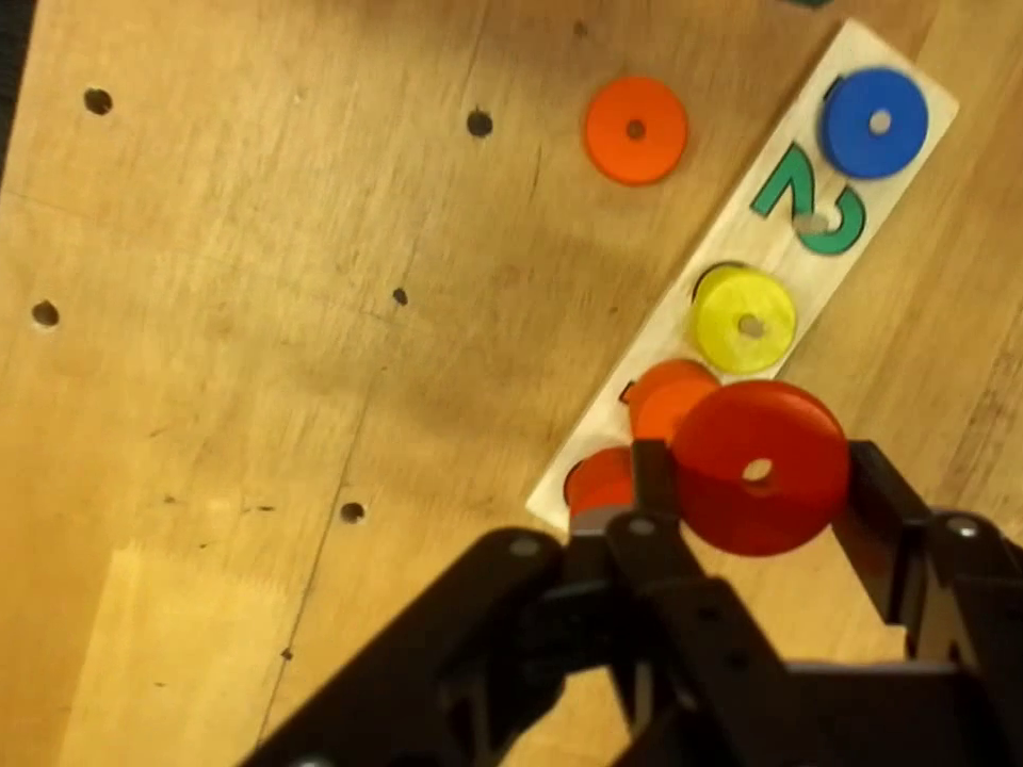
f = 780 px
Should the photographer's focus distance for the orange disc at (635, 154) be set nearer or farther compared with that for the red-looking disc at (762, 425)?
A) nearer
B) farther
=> B
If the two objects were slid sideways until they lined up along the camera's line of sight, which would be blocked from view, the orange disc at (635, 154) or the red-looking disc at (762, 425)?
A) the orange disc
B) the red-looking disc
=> A
